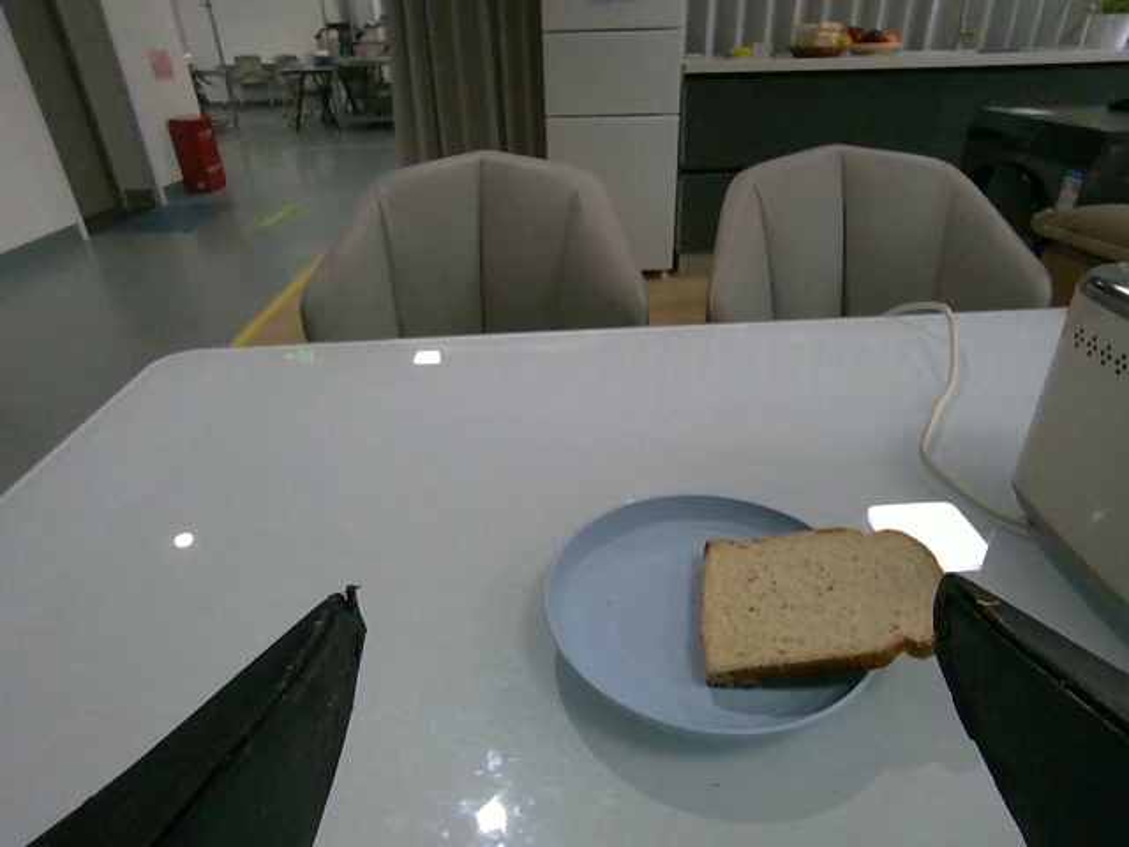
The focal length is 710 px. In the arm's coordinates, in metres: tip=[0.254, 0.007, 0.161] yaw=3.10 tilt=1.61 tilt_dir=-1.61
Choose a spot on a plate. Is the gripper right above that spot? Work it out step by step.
Plate: at (609, 609)
Going straight down, the gripper lands: below the image
Gap right in the image ≈ 0.024 m
Gap up in the image ≈ 0.262 m
Image right, in the arm's axes = (cos(yaw), sin(yaw)) = (cos(3.10), sin(3.10)) = (-0.999, 0.042)
Image up, in the arm's axes = (-sin(yaw), cos(yaw)) = (-0.042, -0.999)
Move = gap right · image right + gap up · image up = 0.024 · (-0.999, 0.042) + 0.262 · (-0.042, -0.999) = (-0.035, -0.261) m
Target = tip + move = (0.254, 0.007) + (-0.035, -0.261) = (0.219, -0.254) m
Distance to move = √((-0.035)² + (-0.261)²) = 0.263 m
Lined up (within 0.02 m)? 0.263 ≥ 0.02, so no
